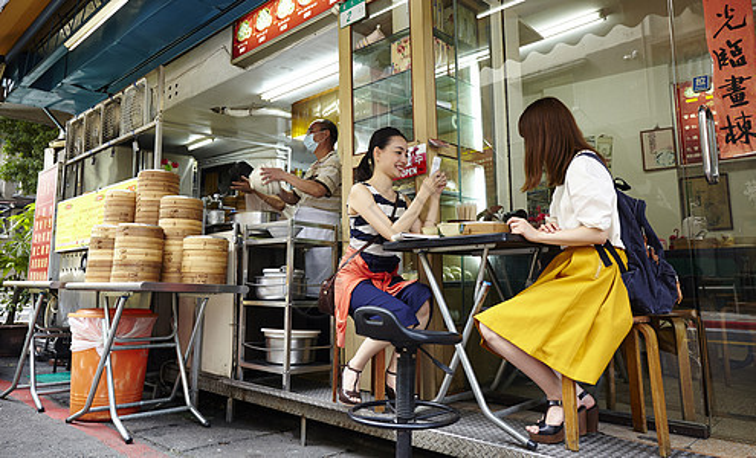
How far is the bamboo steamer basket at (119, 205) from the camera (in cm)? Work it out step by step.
Endpoints: (116, 189), (116, 225)
True span ≈ 29.1 cm
Span in the image = 225 − 189 = 36 px
Focal length ≈ 520 px
Depth = focal length × true span ÷ span in the image = 520 × 29.1 ÷ 36 = 420.3 cm
